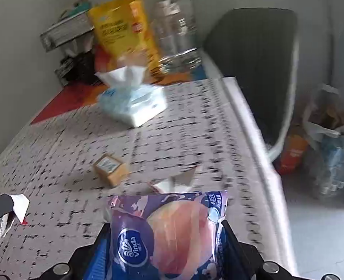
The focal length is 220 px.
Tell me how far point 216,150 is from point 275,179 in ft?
0.32

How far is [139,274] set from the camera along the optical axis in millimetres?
84

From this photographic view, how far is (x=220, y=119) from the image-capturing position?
403mm

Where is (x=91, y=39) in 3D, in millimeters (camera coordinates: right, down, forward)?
(-331, -432, 828)

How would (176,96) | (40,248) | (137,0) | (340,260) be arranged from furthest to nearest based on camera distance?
(340,260) > (137,0) > (176,96) > (40,248)

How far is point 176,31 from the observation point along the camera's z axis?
1.975 ft

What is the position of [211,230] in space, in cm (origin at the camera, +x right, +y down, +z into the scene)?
(1.8, 4.0, 9.3)

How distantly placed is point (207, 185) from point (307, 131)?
900 mm

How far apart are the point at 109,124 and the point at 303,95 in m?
1.08

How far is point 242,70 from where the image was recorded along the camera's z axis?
2.906ft

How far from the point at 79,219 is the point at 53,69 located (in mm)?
1025

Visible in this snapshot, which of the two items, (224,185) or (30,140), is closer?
(224,185)

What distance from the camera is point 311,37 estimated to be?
0.89 m

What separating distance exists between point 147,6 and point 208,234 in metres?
1.03

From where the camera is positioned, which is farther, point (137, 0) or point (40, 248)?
point (137, 0)

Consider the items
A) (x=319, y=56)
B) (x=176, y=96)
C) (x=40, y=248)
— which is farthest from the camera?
(x=319, y=56)

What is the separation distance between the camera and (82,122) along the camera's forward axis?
1.772 ft

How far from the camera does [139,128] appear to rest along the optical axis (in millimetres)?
440

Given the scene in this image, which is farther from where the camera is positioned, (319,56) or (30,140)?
(319,56)

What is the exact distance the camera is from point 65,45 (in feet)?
3.15

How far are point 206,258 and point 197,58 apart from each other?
0.66 m

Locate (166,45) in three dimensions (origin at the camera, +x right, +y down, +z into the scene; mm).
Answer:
(-14, -290, 642)

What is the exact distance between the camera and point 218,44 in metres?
0.92
